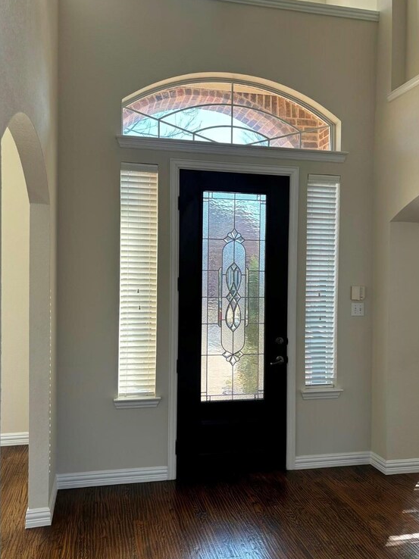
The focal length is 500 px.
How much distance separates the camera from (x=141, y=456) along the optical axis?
3696mm

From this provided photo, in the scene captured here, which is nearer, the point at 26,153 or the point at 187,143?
the point at 26,153

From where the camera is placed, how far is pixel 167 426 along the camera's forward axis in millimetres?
3733

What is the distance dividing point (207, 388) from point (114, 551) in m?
1.37

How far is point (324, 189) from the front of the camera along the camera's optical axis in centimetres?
405

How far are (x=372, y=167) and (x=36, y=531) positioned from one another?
11.9 feet

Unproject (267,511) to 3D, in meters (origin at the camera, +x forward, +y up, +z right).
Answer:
(3.24, -1.54, 0.39)

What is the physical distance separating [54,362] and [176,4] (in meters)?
2.77

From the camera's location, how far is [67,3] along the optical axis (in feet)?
11.7

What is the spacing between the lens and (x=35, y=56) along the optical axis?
235 cm

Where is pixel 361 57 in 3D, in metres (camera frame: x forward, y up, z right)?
(4.10, 1.82, 1.25)

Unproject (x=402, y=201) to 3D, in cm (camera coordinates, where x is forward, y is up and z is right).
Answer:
(373, 59, 146)

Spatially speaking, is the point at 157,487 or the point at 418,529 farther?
the point at 157,487

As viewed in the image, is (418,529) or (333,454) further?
(333,454)

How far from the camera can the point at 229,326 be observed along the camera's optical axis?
3850mm

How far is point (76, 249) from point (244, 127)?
64.1 inches

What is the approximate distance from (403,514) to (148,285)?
2.35m

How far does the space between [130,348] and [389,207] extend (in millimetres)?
2295

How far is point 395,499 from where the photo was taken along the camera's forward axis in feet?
11.2

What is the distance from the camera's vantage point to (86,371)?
3.62 metres

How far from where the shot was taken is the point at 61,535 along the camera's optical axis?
292 cm
